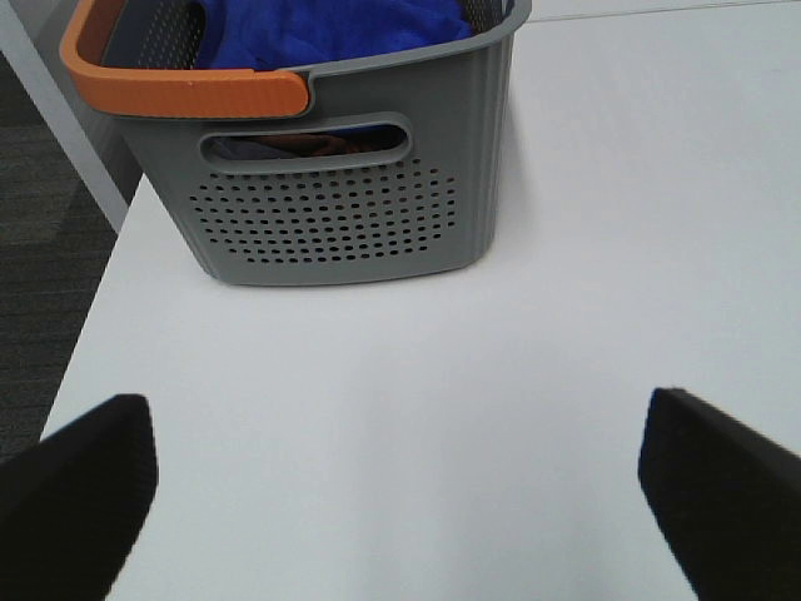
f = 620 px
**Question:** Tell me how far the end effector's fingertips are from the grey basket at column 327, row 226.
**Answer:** 11.8 inches

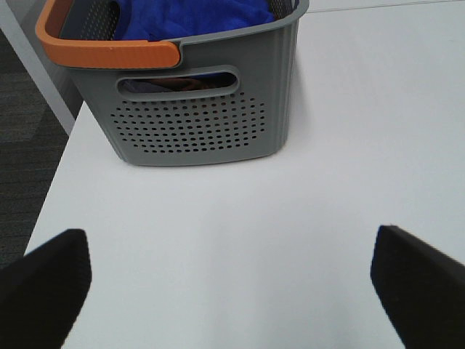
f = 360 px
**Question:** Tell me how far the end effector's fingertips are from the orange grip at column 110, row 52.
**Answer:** 10.1 inches

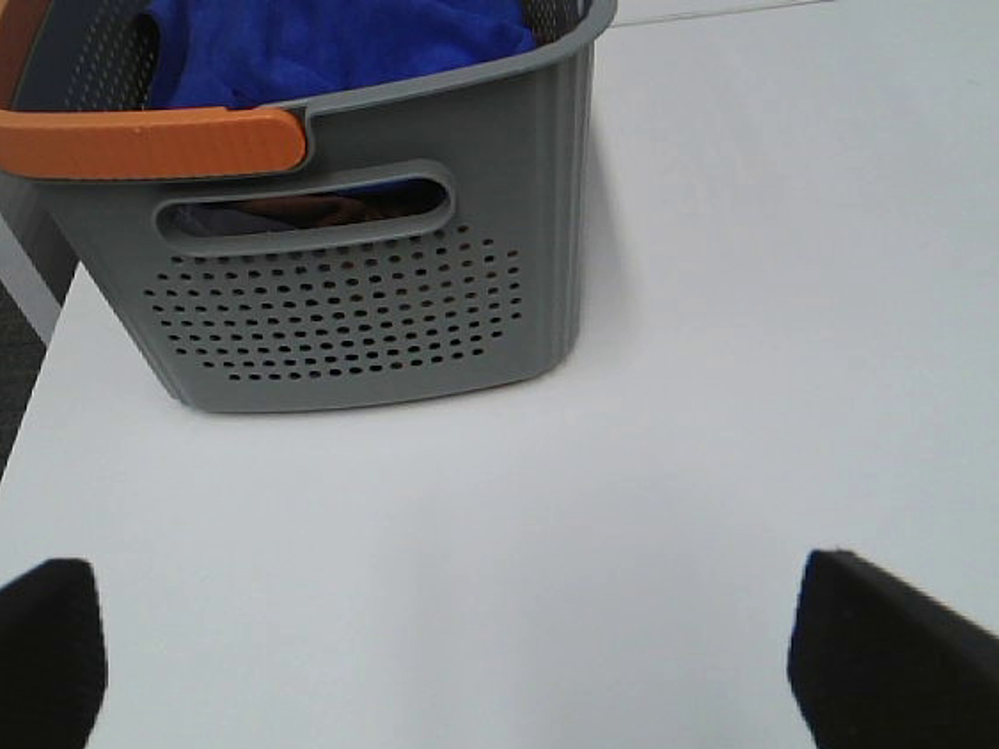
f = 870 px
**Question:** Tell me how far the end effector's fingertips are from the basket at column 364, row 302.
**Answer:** 11.4 inches

